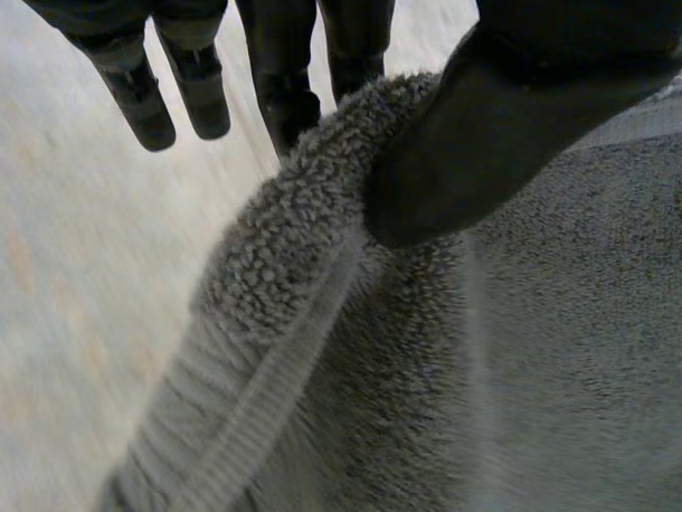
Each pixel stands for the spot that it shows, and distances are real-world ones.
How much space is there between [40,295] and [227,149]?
0.323m

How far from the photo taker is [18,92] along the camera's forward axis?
61.4 cm

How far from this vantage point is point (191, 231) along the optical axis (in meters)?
0.625

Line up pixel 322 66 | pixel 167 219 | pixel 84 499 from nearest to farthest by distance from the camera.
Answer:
pixel 84 499 < pixel 167 219 < pixel 322 66

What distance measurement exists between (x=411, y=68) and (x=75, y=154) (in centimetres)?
59.1

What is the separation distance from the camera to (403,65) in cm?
82.9

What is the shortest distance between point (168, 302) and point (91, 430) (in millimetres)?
176

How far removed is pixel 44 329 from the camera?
1.766 feet

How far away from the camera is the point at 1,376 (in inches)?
20.15

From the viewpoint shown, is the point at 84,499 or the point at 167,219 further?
the point at 167,219

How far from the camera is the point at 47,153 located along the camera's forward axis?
0.602 meters

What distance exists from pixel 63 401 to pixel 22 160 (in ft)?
1.071

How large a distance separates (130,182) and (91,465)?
368 millimetres

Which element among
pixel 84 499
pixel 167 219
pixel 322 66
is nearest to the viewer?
pixel 84 499

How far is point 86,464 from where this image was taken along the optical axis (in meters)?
0.507

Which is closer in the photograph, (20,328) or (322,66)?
(20,328)

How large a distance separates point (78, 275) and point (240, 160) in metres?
0.277

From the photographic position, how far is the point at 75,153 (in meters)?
0.612

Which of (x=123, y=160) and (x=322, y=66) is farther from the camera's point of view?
(x=322, y=66)

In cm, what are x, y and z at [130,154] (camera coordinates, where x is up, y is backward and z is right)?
(14.6, -63.4, -30.4)

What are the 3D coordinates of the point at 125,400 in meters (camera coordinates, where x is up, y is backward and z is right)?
(-0.179, -0.538, -0.266)

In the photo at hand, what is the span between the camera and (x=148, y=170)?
0.634 metres

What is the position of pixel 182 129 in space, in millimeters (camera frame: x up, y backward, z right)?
(193, -668, -240)
